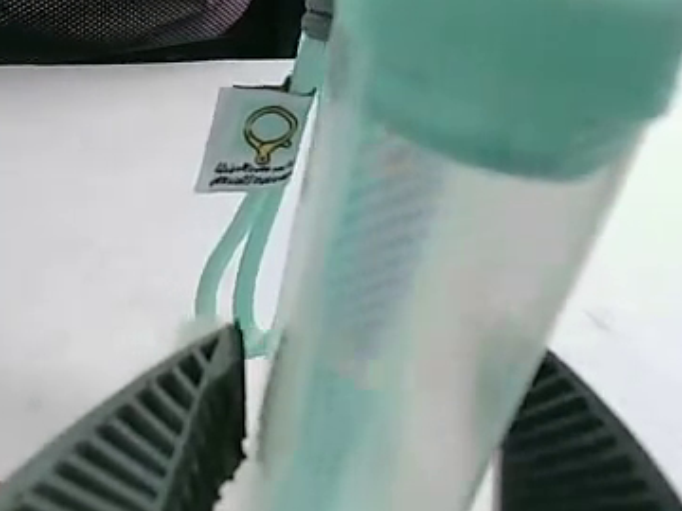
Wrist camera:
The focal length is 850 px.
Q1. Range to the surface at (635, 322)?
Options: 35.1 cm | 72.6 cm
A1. 35.1 cm

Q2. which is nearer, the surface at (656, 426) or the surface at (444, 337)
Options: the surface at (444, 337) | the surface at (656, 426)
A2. the surface at (444, 337)

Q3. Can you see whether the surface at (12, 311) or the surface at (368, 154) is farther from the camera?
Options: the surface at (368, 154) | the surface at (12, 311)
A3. the surface at (12, 311)

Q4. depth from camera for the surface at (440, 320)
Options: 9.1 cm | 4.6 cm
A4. 9.1 cm

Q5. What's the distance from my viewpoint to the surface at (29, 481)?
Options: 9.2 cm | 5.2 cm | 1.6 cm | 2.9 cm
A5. 9.2 cm

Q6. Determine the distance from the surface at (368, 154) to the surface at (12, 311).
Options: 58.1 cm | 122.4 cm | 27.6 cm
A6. 27.6 cm

